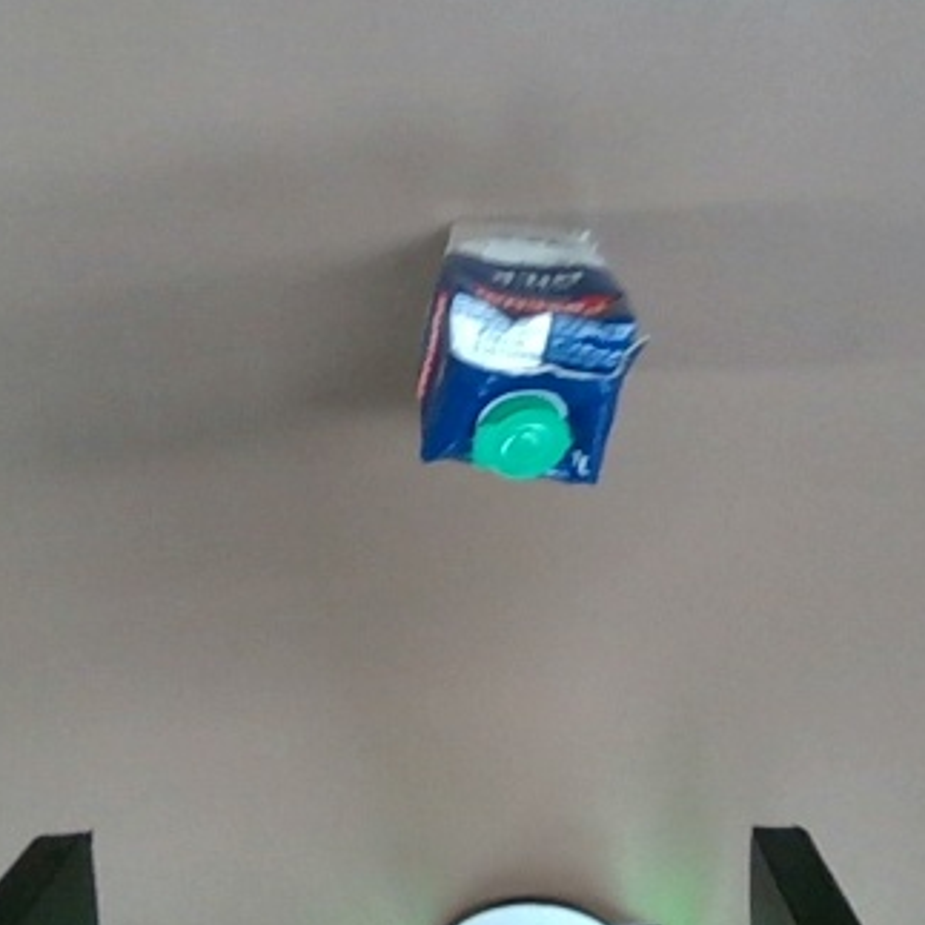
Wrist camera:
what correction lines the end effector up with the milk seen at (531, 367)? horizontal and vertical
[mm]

right 24 millimeters; up 60 millimeters

